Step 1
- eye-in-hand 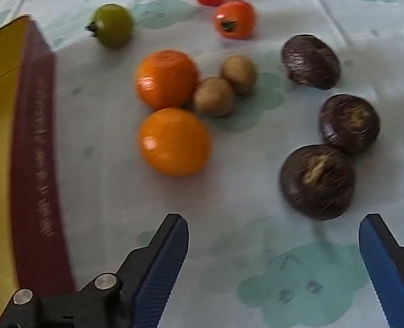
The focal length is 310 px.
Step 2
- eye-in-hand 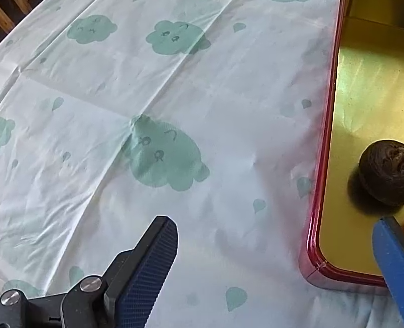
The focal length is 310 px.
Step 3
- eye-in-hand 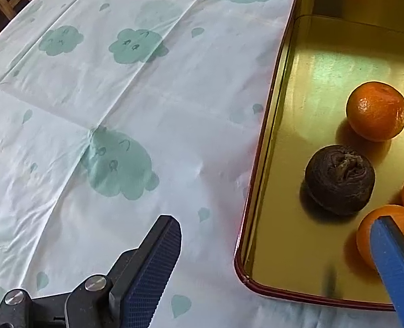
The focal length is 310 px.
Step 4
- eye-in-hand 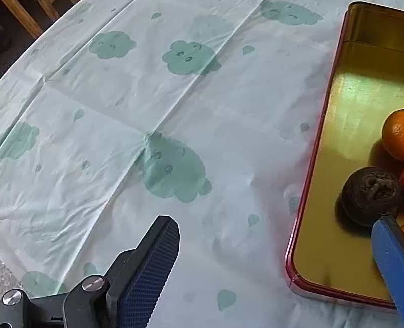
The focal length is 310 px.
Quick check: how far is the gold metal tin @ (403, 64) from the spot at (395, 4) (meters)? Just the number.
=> 0.117
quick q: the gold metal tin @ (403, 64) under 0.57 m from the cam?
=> yep
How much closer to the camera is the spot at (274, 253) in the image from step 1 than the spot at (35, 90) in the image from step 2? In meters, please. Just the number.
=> 0.109
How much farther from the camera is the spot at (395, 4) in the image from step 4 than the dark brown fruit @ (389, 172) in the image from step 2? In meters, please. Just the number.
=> 0.134
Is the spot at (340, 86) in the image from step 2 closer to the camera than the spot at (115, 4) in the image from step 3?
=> yep
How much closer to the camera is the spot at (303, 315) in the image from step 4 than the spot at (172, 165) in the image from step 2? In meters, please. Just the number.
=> 0.037
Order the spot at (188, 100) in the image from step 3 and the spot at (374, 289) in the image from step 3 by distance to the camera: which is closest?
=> spot at (374, 289) in the image from step 3
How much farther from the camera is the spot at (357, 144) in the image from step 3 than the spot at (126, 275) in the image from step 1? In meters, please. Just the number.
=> 0.094
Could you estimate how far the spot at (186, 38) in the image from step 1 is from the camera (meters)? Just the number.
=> 0.230
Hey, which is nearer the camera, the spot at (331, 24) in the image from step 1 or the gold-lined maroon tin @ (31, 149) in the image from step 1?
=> gold-lined maroon tin @ (31, 149) in the image from step 1
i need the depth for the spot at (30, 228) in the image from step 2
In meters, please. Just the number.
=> 0.195
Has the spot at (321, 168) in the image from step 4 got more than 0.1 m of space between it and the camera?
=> yep
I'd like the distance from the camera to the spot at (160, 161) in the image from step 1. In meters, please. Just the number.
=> 0.161
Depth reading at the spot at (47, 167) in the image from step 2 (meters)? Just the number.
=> 0.216
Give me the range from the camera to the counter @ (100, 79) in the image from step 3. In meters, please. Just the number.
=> 0.250
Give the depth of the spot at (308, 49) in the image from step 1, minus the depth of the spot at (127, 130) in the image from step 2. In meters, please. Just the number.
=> -0.049
